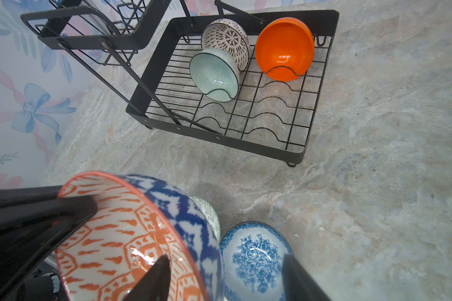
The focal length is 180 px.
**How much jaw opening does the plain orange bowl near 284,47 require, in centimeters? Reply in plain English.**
The estimated width of the plain orange bowl near 284,47 is 11.0 cm.

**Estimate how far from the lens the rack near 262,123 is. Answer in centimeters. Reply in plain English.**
The depth of the rack near 262,123 is 38.8 cm.

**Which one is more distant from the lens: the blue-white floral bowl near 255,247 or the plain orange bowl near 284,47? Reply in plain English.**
Of the blue-white floral bowl near 255,247 and the plain orange bowl near 284,47, the camera is farther from the plain orange bowl.

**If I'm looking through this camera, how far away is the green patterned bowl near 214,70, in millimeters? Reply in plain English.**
From the lens, the green patterned bowl near 214,70 is about 401 mm away.

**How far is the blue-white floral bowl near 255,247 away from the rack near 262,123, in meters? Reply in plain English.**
As the crow flies, the blue-white floral bowl near 255,247 to the rack near 262,123 is 0.229 m.

